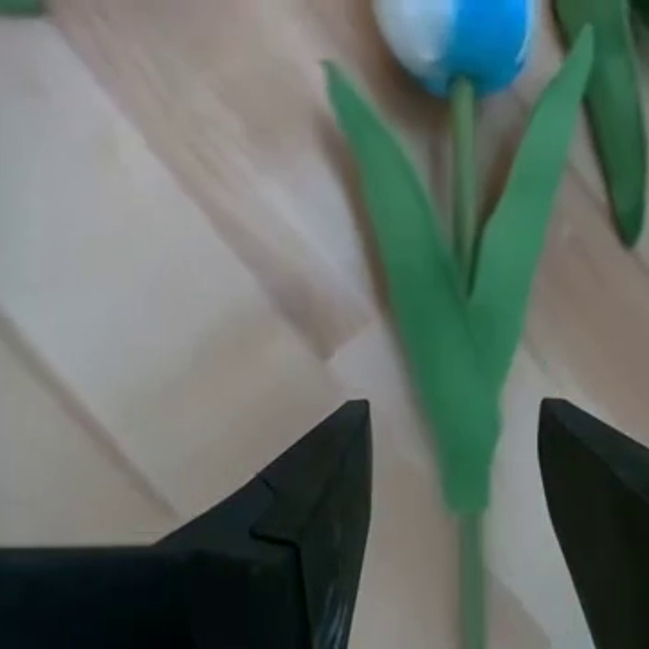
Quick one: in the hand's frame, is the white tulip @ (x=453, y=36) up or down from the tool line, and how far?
Move 2.7 in up.

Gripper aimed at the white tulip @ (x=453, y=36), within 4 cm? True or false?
false

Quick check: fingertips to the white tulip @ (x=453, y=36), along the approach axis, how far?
1.3 in along the approach axis.

